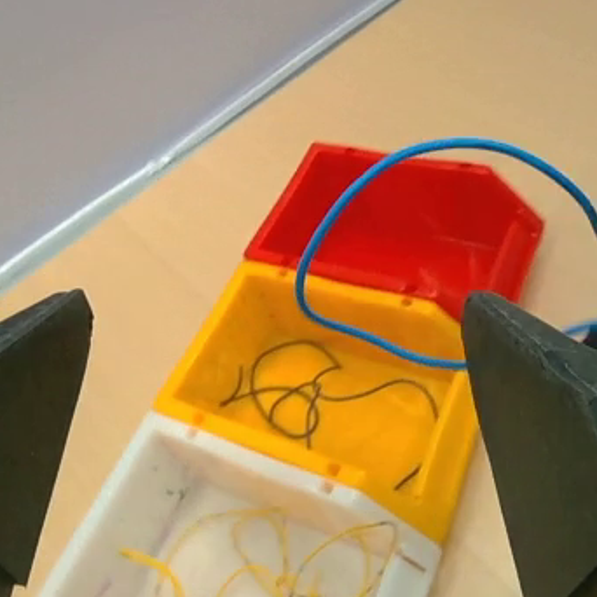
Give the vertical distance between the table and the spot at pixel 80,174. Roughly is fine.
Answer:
3 cm
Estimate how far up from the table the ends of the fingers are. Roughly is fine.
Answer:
31 cm
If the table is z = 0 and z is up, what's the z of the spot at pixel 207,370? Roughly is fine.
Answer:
6 cm
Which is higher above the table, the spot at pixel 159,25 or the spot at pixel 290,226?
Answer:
the spot at pixel 159,25
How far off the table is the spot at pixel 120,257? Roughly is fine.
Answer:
0 cm
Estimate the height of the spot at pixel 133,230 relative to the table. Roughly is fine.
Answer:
0 cm
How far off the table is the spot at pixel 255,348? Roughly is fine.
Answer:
2 cm
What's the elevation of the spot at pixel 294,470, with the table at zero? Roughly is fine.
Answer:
8 cm
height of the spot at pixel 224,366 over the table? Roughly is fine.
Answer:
5 cm
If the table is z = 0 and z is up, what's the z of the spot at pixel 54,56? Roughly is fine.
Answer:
15 cm
